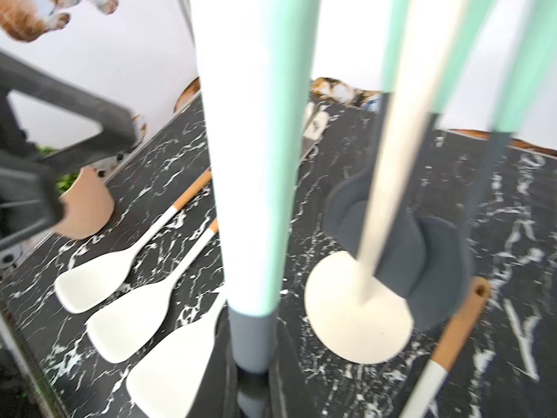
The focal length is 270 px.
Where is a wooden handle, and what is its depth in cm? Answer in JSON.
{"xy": [456, 333], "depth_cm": 32.3}
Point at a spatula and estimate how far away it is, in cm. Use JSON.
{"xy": [86, 284], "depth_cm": 44.0}
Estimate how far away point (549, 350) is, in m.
0.307
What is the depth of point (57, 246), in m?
0.546
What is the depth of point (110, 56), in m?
0.625
